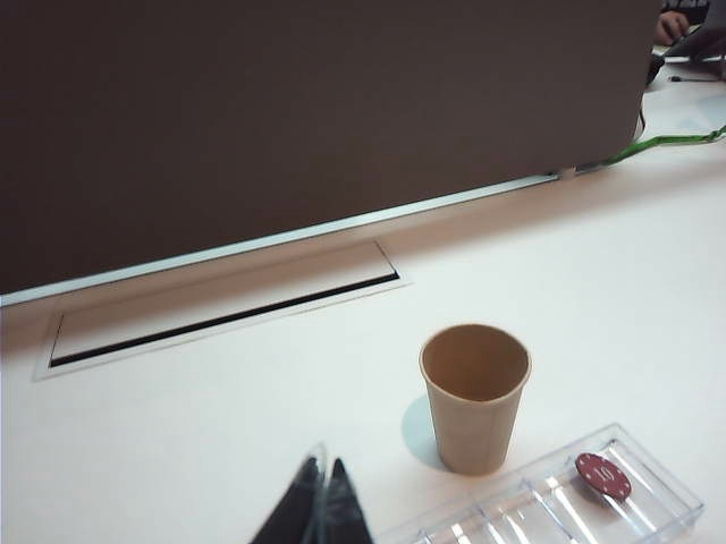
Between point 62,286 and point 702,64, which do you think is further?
point 702,64

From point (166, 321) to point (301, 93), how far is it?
0.286 metres

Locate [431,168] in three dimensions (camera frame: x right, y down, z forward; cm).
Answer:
(7.6, -13.7, 66.8)

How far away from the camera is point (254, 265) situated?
24.91 inches

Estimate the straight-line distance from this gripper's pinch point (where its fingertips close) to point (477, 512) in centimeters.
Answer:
29.6

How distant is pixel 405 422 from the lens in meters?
0.419

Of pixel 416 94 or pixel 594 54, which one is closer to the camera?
pixel 416 94

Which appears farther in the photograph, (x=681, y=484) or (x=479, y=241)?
(x=479, y=241)

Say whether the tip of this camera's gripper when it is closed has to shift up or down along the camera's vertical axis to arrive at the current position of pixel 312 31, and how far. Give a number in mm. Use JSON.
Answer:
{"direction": "up", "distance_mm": 286}

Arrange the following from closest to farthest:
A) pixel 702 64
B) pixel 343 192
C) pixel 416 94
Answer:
1. pixel 416 94
2. pixel 343 192
3. pixel 702 64

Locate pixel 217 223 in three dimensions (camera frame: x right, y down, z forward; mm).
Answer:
(-185, -59, 613)

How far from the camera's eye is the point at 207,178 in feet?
1.897

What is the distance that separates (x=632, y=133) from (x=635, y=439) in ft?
1.693

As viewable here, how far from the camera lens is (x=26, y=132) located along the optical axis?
1.619 feet

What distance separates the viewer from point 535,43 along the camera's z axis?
0.620 m

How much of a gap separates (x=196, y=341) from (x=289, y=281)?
126mm

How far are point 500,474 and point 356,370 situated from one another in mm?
156

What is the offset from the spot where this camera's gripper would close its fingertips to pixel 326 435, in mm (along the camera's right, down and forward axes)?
(-28, 93, 319)

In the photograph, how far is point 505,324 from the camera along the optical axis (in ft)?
1.670

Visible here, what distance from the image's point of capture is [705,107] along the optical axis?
3.196 ft

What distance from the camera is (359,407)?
0.435 m

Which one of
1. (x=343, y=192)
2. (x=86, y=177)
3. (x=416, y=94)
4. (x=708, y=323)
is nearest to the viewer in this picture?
(x=708, y=323)

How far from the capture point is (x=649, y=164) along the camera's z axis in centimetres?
78.3

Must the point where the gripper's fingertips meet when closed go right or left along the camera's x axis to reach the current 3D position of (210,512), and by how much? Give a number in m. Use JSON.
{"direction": "left", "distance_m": 0.106}

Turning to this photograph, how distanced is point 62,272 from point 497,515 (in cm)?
52.2

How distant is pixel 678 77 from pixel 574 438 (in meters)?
1.061

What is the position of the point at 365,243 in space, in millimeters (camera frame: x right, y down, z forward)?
(-9, -39, 660)
